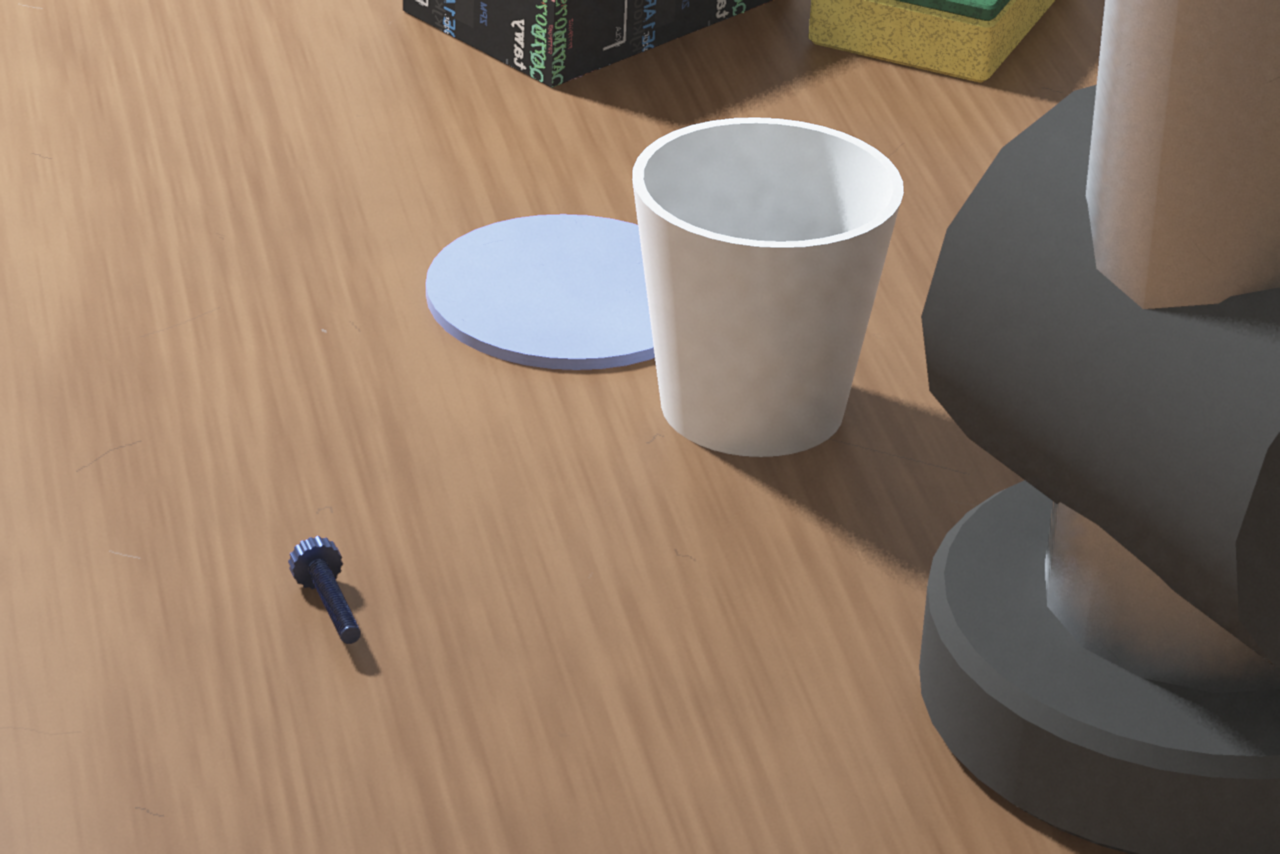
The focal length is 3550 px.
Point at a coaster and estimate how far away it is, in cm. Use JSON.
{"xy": [546, 292], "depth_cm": 110.8}
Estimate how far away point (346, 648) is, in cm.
95.1
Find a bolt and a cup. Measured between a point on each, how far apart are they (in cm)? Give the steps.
Bolt: at (322, 575), depth ≈ 96.3 cm
Cup: at (761, 304), depth ≈ 100.3 cm
Gap in the image plane ≈ 14.2 cm
Depth gap = 100.3 - 96.3 = 4.0 cm
Straight-line distance = √(gap in the image plane² + depth gap²) = √(14.2² + 4.0²) = 14.8 cm
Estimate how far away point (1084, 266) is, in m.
0.862
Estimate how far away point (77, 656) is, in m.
0.943
